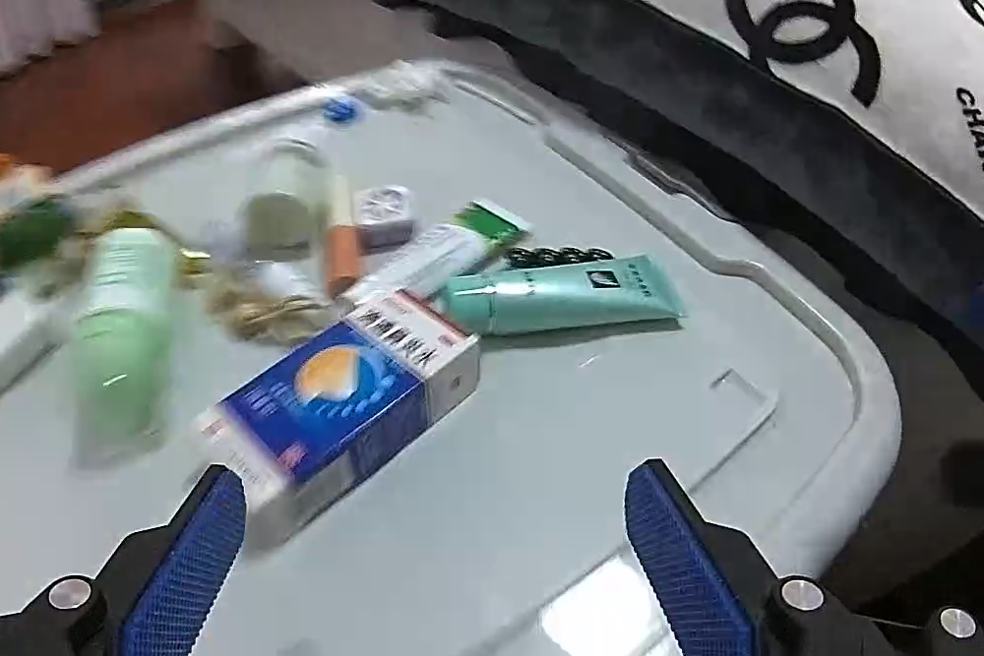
How wide do my fingers need to spread to hold the teal tube at pixel column 617, row 291, in cm?
Answer:
Approximately 2.9 cm.
